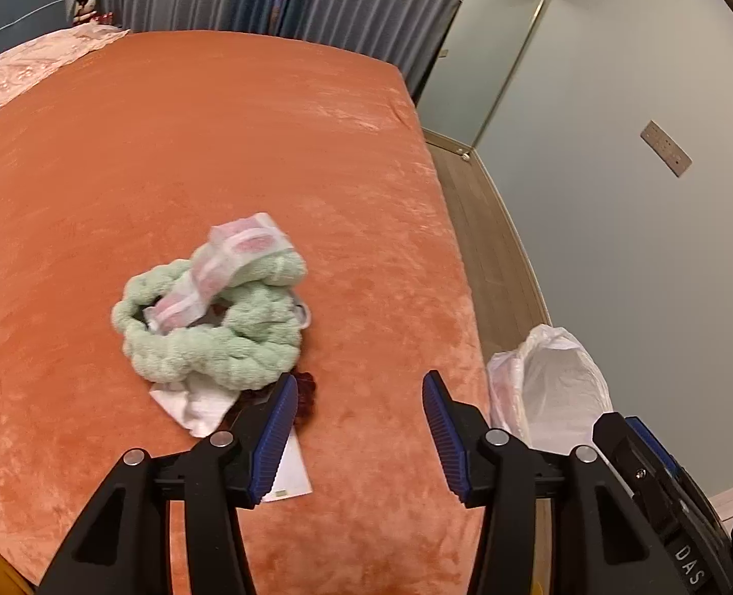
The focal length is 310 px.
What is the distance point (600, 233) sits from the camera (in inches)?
37.14

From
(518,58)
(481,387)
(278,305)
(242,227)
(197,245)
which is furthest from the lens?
(518,58)

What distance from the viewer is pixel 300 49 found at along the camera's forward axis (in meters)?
0.913

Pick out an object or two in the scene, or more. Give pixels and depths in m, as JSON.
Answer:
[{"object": "bedspread", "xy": [204, 143], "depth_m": 0.434}, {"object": "crumpled white tissue", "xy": [194, 403], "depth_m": 0.197}, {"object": "translucent plastic wrapper", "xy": [235, 255], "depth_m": 0.201}, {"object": "flat white card", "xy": [291, 469], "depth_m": 0.237}]

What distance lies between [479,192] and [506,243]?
0.412m

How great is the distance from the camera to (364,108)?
2.268 ft

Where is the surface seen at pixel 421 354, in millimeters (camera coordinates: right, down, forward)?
(62, 65, 348)

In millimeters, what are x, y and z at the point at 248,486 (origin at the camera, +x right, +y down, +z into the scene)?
(-28, 46, 62)

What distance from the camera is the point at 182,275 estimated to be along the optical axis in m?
0.239

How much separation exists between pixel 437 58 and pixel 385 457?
200.6cm

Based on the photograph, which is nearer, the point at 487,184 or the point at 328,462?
the point at 328,462

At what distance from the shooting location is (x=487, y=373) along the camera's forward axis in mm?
385

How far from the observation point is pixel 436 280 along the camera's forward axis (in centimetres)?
42.4

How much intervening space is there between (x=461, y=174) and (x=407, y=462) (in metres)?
1.798

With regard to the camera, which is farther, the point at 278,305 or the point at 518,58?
the point at 518,58

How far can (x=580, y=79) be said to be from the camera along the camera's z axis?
3.143 ft

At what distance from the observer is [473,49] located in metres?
1.378

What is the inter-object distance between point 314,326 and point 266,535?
0.702 ft
